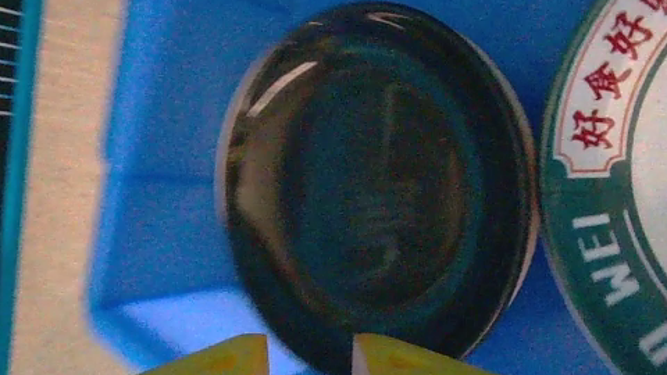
To move the green-rimmed plate at column 655, row 222 farther from the frame's centre, would a right or left pan of the camera help?
[A] right [B] left
Answer: B
If air were blown at the green-rimmed plate at column 655, row 222 from the photo's middle outward, which way would the green-rimmed plate at column 655, row 222 be pushed, left or right?
[A] left [B] right
Answer: B
